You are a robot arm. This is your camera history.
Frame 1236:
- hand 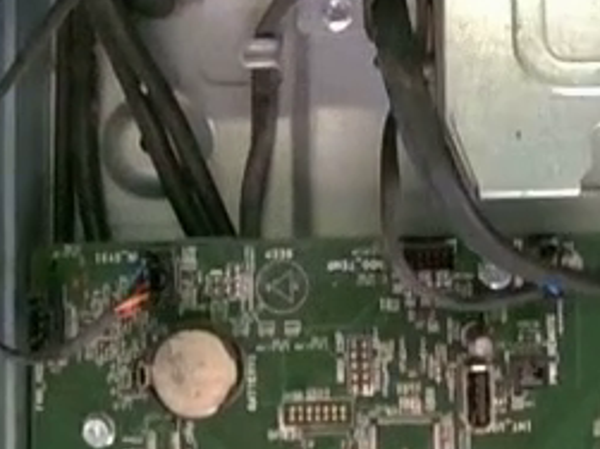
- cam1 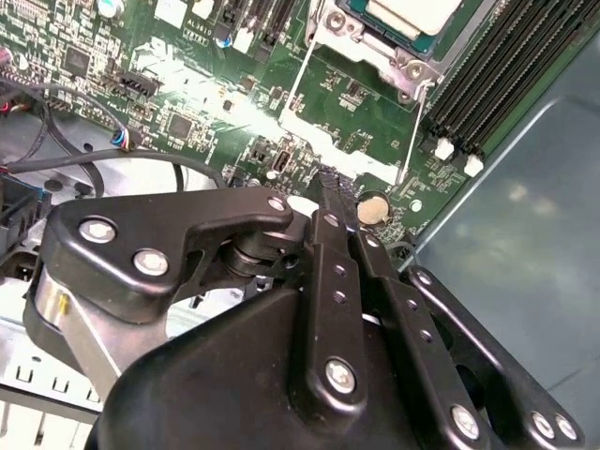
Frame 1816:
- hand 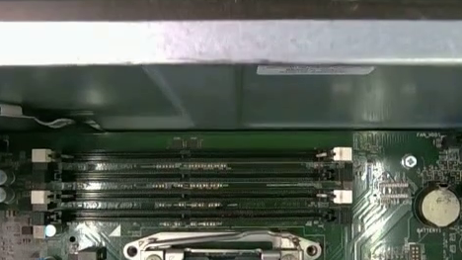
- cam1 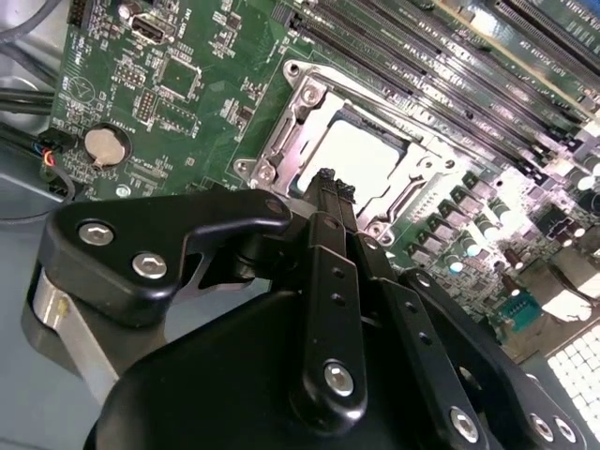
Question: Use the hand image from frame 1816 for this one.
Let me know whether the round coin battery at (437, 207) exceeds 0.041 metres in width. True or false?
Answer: false

